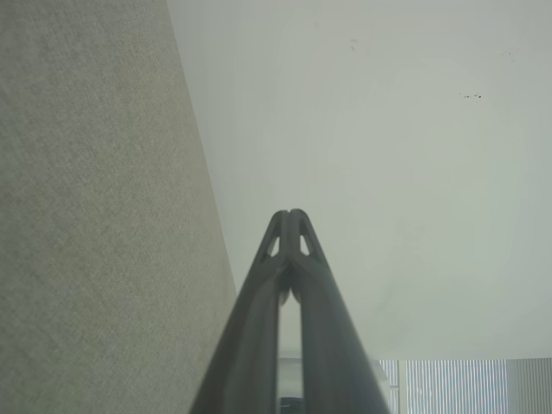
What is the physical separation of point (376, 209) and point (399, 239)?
14.0 cm

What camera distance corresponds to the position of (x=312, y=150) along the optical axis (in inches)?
24.99

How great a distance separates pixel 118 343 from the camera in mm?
218

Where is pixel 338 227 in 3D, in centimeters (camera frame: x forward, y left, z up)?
(77.2, -17.3, -5.6)

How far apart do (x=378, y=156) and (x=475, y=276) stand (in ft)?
1.89

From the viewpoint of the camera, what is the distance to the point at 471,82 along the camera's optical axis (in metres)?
0.52

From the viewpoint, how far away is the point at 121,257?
0.721ft

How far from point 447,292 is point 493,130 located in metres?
0.59

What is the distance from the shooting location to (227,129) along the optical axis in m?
0.62

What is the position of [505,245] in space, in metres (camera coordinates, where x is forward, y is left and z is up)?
(0.780, -0.693, -0.117)

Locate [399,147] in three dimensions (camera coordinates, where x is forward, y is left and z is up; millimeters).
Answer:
(618, -282, 137)

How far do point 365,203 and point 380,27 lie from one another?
40.0 cm

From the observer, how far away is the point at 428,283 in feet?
2.96

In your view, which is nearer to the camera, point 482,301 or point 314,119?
point 314,119

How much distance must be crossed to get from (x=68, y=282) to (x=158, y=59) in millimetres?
210

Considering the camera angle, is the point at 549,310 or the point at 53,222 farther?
the point at 549,310

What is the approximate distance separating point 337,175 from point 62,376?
0.59 metres

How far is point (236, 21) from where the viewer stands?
0.49 meters

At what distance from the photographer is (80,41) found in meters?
0.18

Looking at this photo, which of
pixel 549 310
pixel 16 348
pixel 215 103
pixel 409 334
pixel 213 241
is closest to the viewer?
pixel 16 348

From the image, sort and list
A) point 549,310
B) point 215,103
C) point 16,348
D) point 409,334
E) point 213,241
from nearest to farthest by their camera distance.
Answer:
point 16,348
point 213,241
point 215,103
point 549,310
point 409,334

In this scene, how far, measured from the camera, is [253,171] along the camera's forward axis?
26.66 inches

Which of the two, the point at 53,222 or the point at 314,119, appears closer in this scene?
the point at 53,222
